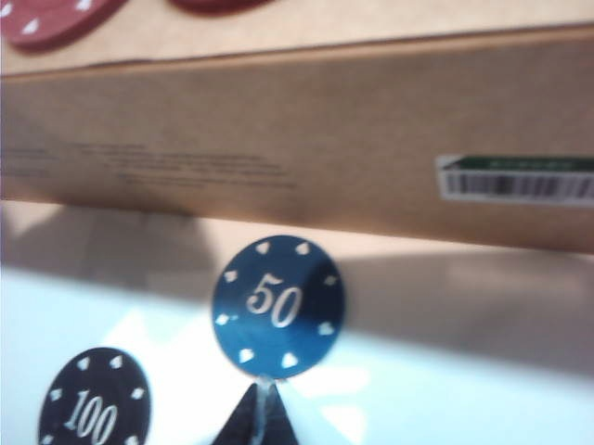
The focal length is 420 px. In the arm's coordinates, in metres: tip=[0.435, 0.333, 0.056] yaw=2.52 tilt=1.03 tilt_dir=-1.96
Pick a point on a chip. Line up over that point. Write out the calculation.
Chip: pixel (279, 292)
Where the gripper would land: (281, 388)
Gap right in the picture ≈ -0.001 m
Gap up in the picture ≈ 0.024 m
Picture right, in the arm's axes = (cos(yaw), sin(yaw)) = (cos(2.52), sin(2.52)) = (-0.813, 0.582)
Picture up, in the arm's axes = (-sin(yaw), cos(yaw)) = (-0.582, -0.813)
Move = gap right × picture right + gap up × picture up = -0.001 × (-0.813, 0.582) + 0.024 × (-0.582, -0.813) = (-0.013, -0.020) m
Target = tip + move = (0.435, 0.333) + (-0.013, -0.020) = (0.422, 0.313) m
Distance to move = √((-0.013)² + (-0.020)²) = 0.024 m
Lined up to begin with (within 0.02 m)? 0.024 ≥ 0.02, so no
